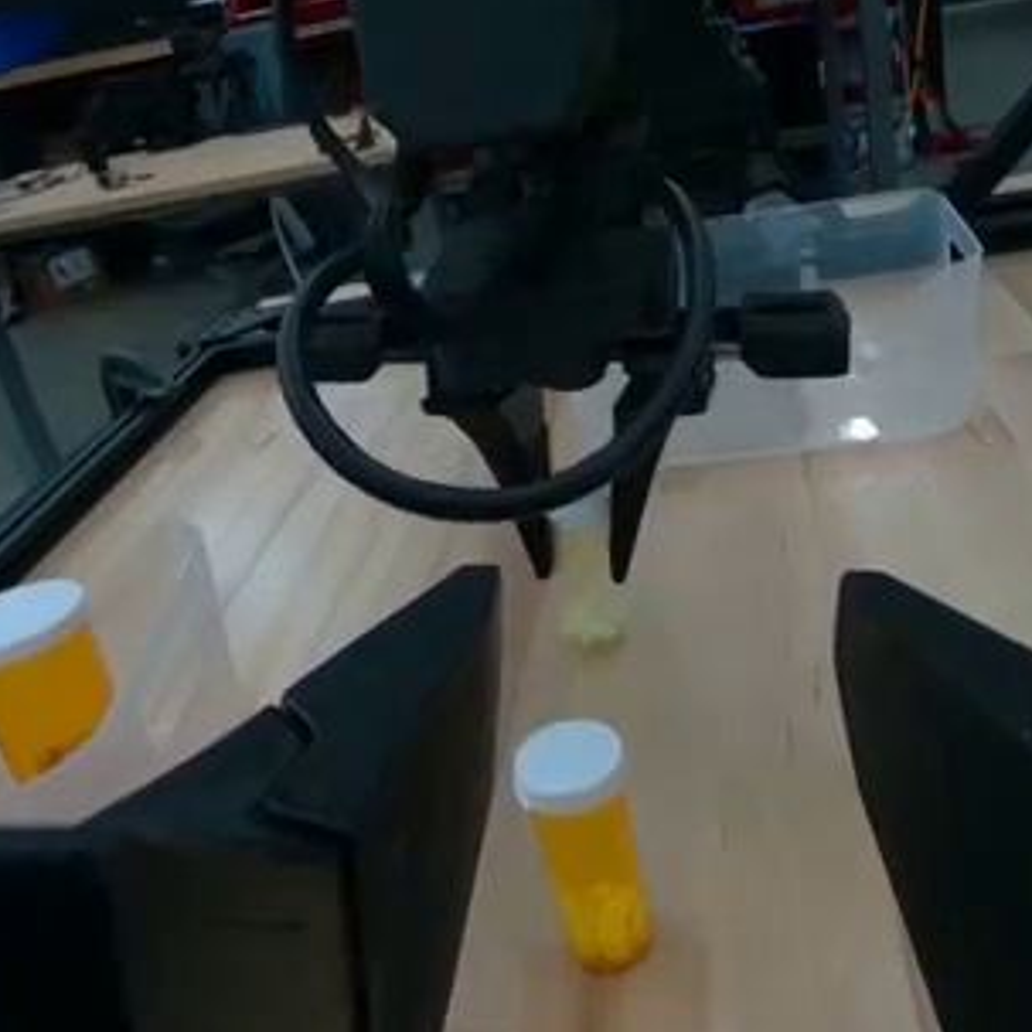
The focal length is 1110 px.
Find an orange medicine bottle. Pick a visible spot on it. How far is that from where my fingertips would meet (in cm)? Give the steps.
Where the fingertips would meet: pixel (693, 632), depth ≈ 11.0 cm
Orange medicine bottle: pixel (570, 757), depth ≈ 26.4 cm
Forward = object depth − fingertip depth = 26.4 − 11.0 = 15.4 cm
Right of the fingertips ≈ -1.5 cm
Down from the fingertips ≈ 5.7 cm
Straight-line distance = √(forward² + right² + down²) = √(15.4² + (-1.5)² + 5.7²) = 16.5 cm
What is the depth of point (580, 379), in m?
0.30
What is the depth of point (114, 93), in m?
3.16
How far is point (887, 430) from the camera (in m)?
0.51
